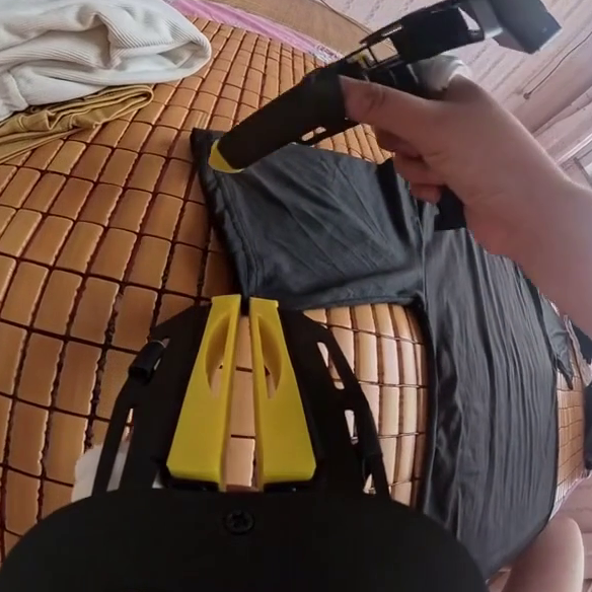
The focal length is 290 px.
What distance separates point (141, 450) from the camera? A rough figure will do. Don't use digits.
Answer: six centimetres
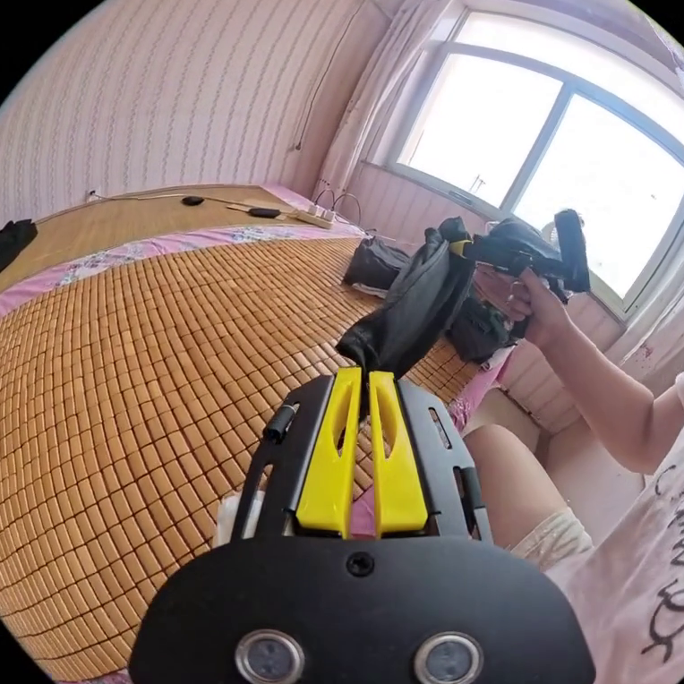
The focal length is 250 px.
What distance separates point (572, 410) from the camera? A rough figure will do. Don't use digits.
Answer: one hundred thirty-one centimetres
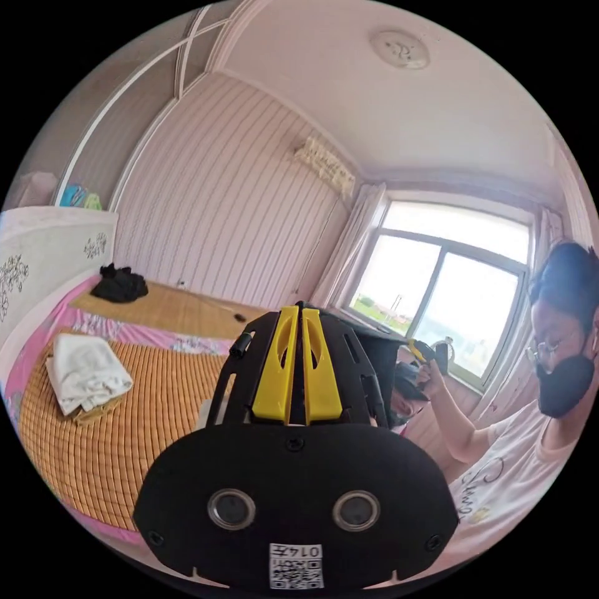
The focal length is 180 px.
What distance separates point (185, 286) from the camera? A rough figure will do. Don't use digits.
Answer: one hundred fifty-seven centimetres
